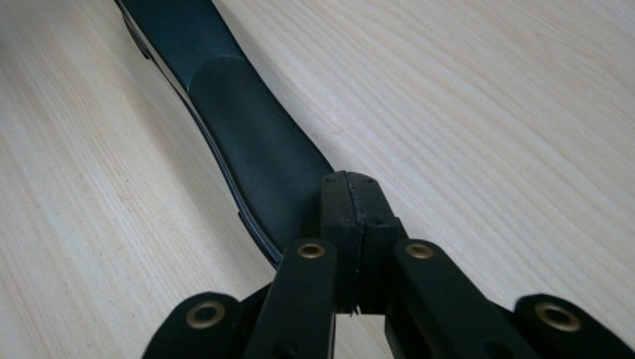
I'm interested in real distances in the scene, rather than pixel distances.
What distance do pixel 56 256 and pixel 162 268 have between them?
60 millimetres

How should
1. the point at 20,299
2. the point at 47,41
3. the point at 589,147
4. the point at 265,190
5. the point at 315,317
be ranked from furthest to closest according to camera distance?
the point at 47,41 → the point at 589,147 → the point at 20,299 → the point at 265,190 → the point at 315,317

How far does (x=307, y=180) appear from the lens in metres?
0.129

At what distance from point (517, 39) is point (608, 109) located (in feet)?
0.241

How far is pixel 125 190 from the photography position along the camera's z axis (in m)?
0.190

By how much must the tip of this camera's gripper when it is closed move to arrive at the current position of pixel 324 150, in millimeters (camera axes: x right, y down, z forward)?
(-4, -24, 86)

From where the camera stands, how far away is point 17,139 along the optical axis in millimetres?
201

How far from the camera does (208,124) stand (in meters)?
0.160

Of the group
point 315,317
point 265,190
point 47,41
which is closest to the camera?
point 315,317

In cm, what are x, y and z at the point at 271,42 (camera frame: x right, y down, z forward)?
(-3.1, -9.5, 22.6)

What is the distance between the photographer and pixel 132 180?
0.192 meters

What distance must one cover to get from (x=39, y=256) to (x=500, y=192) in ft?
0.860

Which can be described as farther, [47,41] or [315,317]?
[47,41]

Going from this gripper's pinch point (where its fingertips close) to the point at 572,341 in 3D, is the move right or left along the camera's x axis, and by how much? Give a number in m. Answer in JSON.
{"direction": "right", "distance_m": 0.031}

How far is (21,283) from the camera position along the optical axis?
17.3 cm

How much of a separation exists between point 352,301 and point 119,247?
154 millimetres

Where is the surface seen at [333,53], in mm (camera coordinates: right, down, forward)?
(11, -86, 222)

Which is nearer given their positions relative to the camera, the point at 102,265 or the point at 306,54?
the point at 102,265

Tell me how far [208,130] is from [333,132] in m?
0.076

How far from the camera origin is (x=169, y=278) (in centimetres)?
17.3

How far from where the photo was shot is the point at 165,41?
175 mm

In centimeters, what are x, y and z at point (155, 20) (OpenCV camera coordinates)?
(-8.9, -8.8, 17.8)

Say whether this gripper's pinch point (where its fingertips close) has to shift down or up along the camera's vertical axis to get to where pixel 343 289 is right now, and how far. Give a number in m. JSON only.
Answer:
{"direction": "down", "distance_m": 0.021}

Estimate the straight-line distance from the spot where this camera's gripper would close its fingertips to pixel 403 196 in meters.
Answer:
0.086

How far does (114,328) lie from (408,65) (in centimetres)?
23.2

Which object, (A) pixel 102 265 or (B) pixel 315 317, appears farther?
(A) pixel 102 265

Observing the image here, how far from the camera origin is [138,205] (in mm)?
187
